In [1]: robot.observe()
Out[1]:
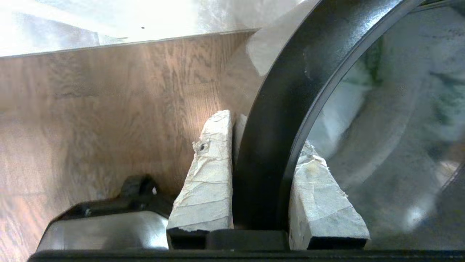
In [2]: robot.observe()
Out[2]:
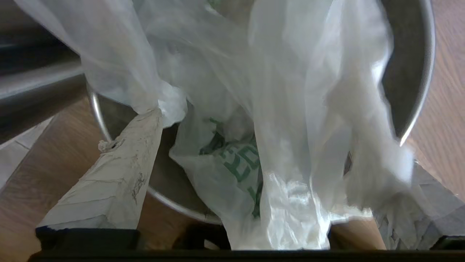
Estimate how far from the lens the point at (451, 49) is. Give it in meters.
0.418
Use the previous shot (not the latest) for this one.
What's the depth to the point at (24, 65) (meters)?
0.685
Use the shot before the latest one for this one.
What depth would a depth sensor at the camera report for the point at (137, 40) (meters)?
0.661
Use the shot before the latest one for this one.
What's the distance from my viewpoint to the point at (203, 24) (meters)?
0.648
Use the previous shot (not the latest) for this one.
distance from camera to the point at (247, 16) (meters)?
0.643
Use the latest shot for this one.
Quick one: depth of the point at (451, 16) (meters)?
0.394
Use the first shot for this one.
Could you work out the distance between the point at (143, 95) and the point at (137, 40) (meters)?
0.157
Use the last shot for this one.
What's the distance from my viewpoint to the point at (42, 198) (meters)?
0.580
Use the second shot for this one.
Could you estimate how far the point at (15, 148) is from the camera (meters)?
0.510
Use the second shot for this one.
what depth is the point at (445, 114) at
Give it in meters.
0.478
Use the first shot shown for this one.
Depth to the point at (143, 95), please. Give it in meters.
0.700
